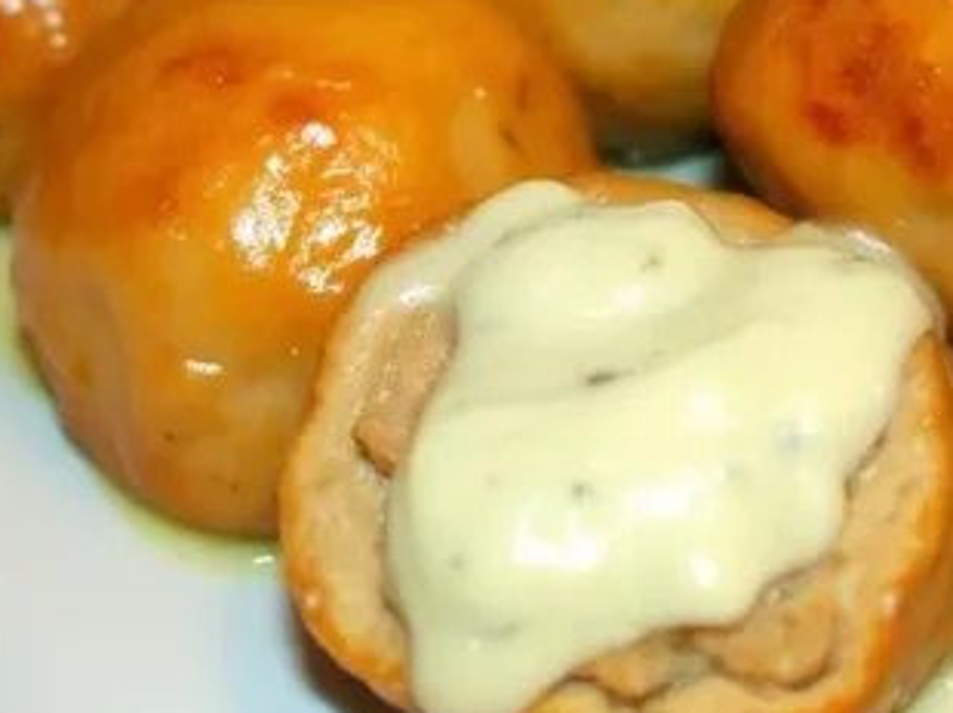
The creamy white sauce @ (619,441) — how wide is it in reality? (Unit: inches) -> 1.4 in
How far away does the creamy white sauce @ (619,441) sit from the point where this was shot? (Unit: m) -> 0.218 m
